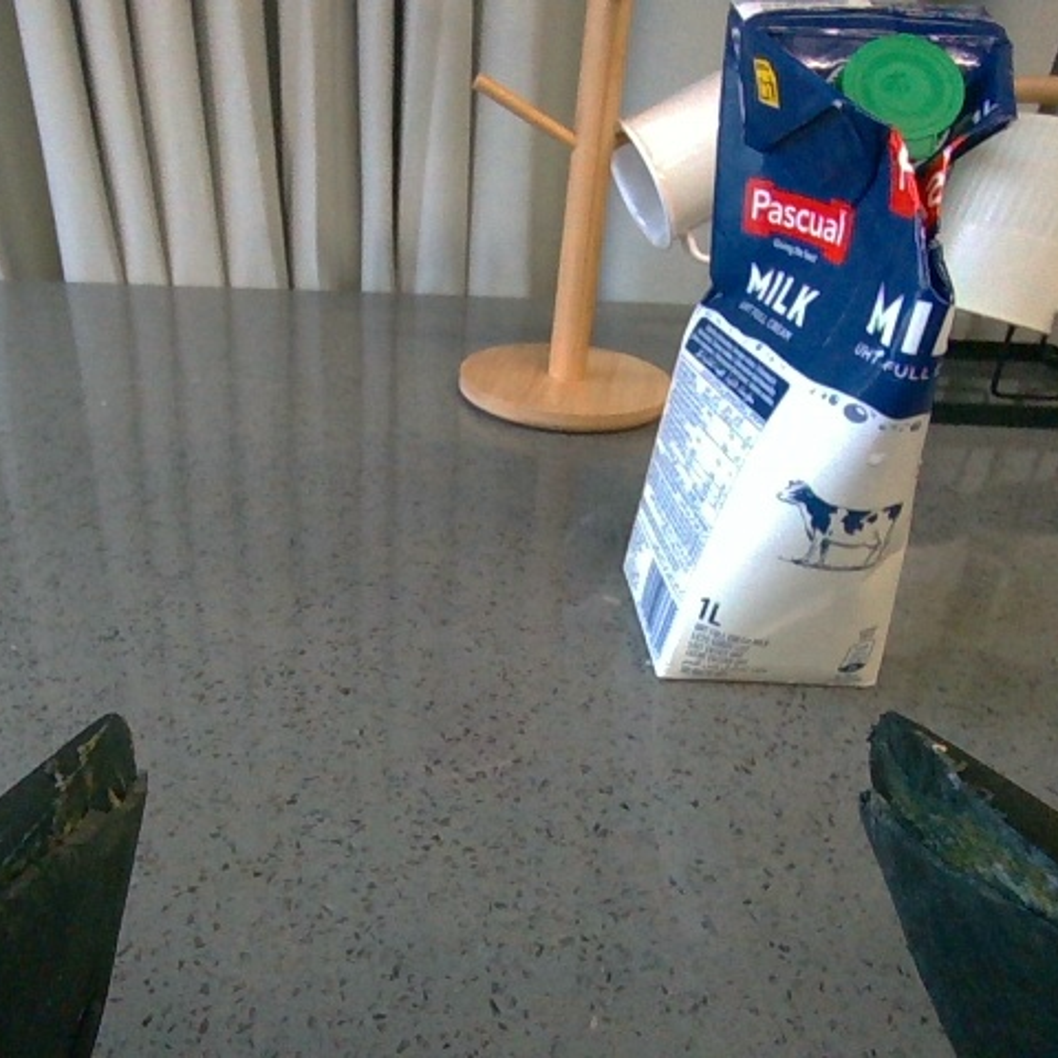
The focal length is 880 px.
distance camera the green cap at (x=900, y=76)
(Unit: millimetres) 216 millimetres.
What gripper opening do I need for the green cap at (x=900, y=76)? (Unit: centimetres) 2.9 centimetres.
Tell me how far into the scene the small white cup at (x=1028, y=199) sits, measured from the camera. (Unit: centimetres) 43.7 centimetres.
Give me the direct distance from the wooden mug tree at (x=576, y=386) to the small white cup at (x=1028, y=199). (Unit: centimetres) 24.0 centimetres.
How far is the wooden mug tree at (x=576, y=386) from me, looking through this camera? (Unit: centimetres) 50.8 centimetres.
